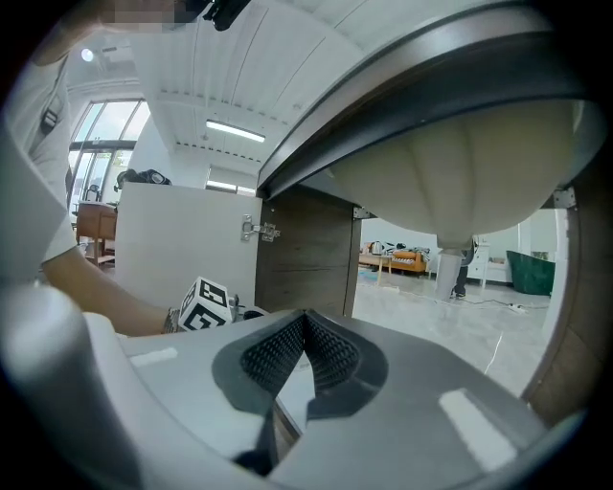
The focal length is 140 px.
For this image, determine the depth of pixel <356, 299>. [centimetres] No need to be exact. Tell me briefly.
The camera sees pixel <356, 299> at a depth of 152 centimetres.
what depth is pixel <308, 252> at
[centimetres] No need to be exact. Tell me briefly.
Along the camera's viewing axis, pixel <308, 252> is 48 centimetres out.
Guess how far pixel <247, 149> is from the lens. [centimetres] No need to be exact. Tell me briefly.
In camera coordinates, pixel <247, 149> has a depth of 347 centimetres.
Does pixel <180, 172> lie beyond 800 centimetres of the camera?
Nope
